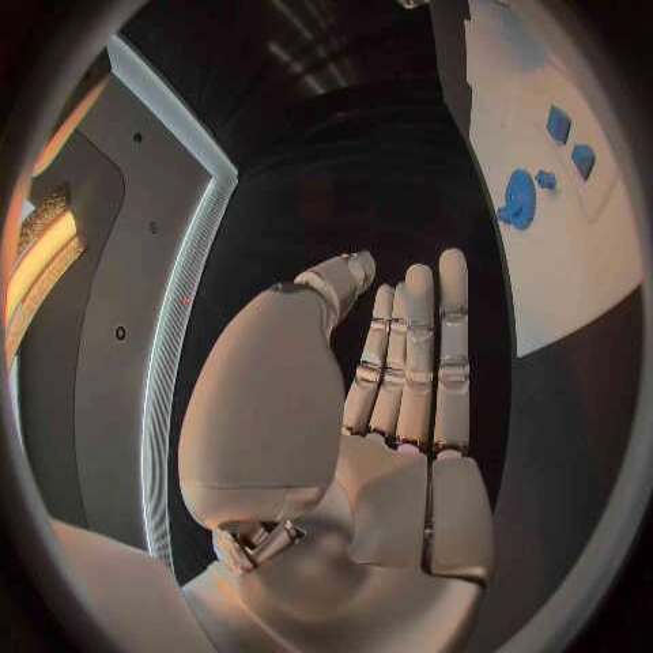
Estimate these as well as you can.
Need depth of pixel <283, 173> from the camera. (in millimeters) 1028
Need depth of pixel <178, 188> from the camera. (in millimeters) 1019
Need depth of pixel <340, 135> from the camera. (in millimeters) 884
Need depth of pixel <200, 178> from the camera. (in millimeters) 1254
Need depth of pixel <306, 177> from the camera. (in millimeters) 908
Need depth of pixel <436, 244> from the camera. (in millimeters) 559
